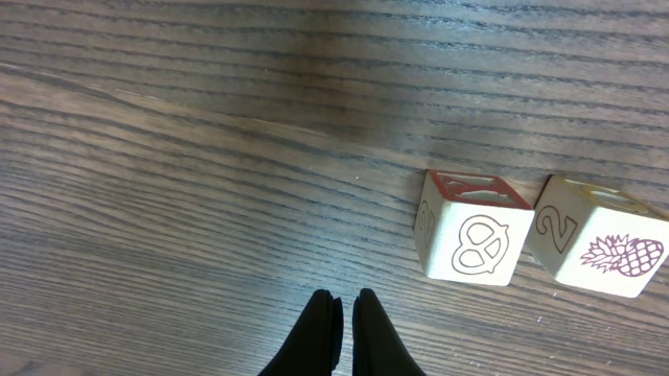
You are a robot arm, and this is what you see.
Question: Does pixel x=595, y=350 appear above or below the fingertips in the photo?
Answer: Below.

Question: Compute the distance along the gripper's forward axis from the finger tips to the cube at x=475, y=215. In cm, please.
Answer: 2.4 cm.

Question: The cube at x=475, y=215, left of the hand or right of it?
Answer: Right.

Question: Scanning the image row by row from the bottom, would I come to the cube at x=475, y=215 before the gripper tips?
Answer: No.

